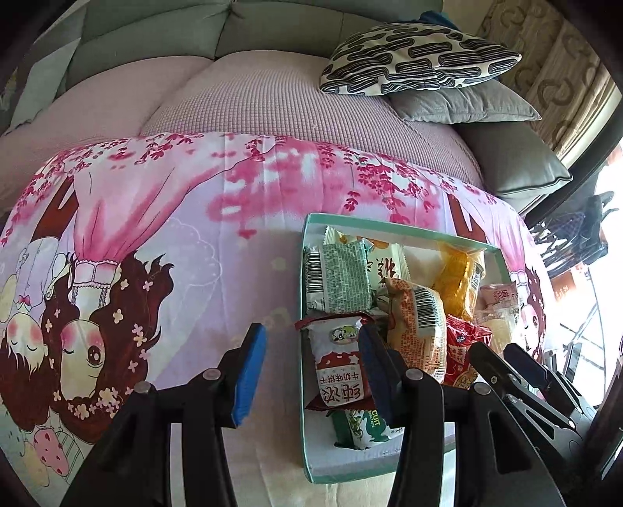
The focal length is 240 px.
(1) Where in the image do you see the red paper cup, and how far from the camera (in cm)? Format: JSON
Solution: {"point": null, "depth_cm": null}
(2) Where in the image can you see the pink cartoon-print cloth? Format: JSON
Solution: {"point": [155, 233]}
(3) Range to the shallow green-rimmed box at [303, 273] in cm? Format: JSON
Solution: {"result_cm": 19.2}
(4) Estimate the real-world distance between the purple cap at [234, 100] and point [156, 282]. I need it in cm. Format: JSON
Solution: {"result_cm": null}
